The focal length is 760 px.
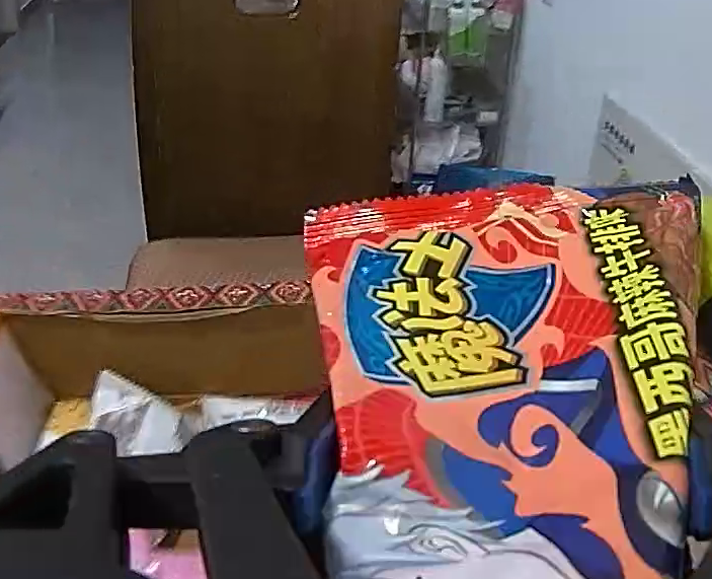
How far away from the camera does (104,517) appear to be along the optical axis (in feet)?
0.268

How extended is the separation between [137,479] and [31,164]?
2.511m

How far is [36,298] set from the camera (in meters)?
0.516

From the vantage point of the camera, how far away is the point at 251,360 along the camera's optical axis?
42.1cm

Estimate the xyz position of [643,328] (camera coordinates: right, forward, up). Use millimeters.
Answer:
(45, 115, -7)

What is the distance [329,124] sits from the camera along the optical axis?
1.063 metres

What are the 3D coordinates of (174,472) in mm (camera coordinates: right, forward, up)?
(-25, 100, -25)

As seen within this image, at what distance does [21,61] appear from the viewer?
3.169 m

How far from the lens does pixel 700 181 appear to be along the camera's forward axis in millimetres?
1101

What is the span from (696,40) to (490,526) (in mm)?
1206

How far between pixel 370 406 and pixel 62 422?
1.041ft

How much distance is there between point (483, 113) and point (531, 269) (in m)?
1.966

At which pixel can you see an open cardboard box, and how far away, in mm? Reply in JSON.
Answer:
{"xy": [8, 383], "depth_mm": 373}

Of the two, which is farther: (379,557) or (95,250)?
(95,250)

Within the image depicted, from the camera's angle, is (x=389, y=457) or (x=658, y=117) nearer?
(x=389, y=457)

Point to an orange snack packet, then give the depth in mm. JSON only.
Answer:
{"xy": [505, 393], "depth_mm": 113}

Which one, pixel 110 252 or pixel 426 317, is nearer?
pixel 426 317

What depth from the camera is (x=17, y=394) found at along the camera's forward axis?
1.249ft

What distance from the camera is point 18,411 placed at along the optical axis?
14.78 inches
